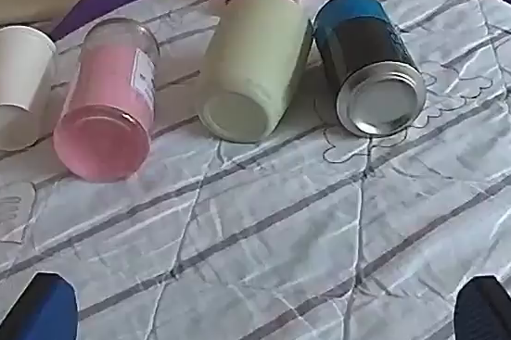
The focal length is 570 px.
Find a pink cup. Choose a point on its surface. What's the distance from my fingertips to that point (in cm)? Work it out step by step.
Where the fingertips would meet: at (267, 292), depth ≈ 12.9 cm
Pink cup: at (106, 123), depth ≈ 37.5 cm
Ahead = object depth − fingertip depth = 37.5 − 12.9 = 24.6 cm
Right of the fingertips ≈ -10.6 cm
Down from the fingertips ≈ -4.4 cm
Straight-line distance = √(ahead² + right² + down²) = √(24.6² + (-10.6)² + (-4.4)²) = 27.1 cm
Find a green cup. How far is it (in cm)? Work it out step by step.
Pixel: (261, 44)
Edge pixels: (208, 49), (297, 84)
Size in pixels = √((297 − 208)² + (84 − 49)²) = 96 px
Physical size ≈ 7.1 cm
Distance from the camera = focal length × physical size / size in pixels = 570 × 7.1 / 96 = 42.2 cm
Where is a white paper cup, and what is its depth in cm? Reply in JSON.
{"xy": [19, 53], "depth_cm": 45.0}
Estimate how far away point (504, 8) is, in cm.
53.7
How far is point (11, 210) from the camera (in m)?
0.39
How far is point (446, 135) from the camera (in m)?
0.40
